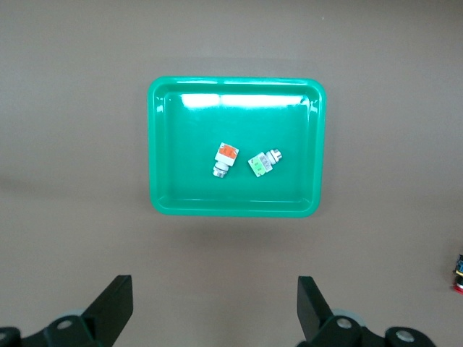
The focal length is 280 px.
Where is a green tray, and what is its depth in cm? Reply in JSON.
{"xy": [257, 115], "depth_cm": 54.9}
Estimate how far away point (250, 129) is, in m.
0.554
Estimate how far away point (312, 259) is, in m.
0.604
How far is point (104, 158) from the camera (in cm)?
56.9
